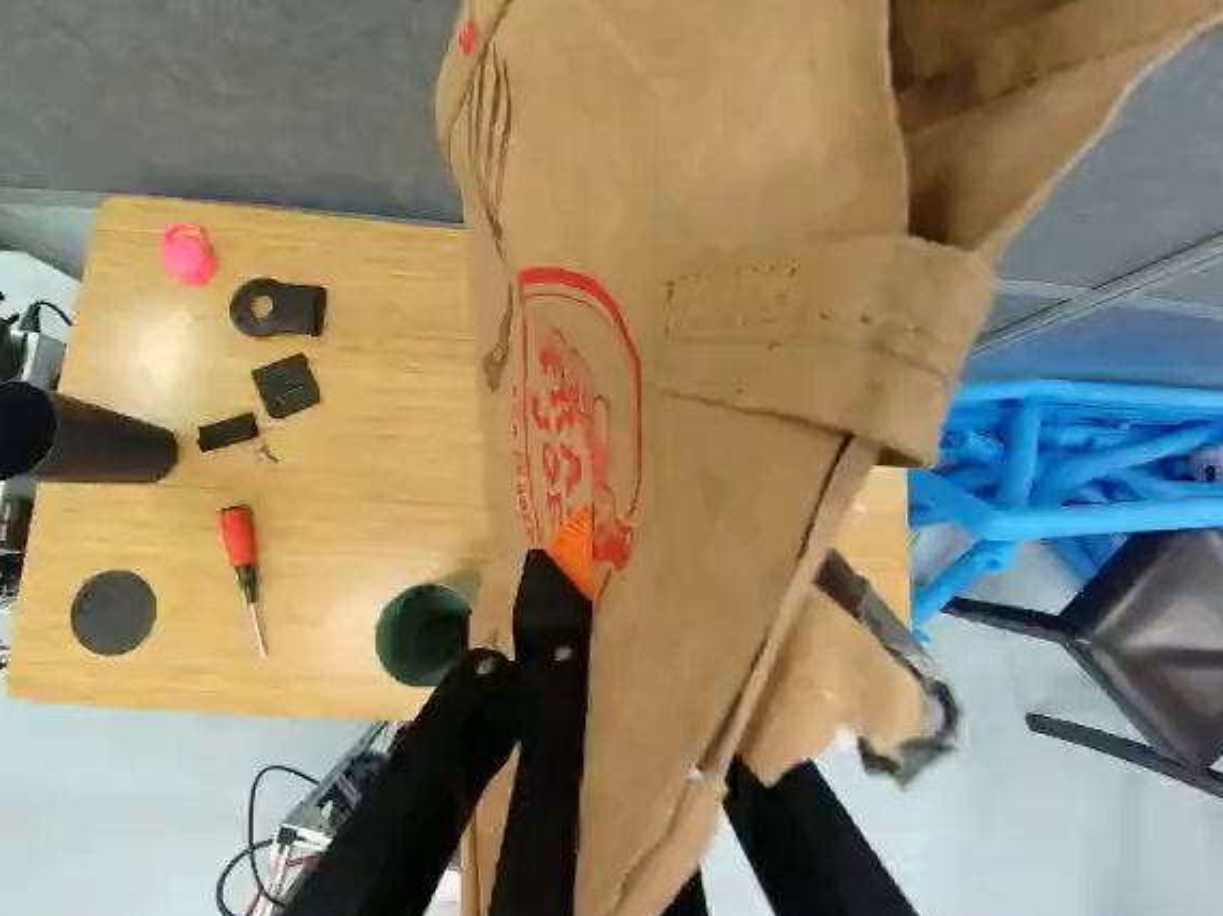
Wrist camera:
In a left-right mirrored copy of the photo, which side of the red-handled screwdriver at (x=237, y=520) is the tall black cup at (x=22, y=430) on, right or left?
right
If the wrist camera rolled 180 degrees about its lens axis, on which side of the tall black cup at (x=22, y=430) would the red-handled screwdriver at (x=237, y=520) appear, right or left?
left
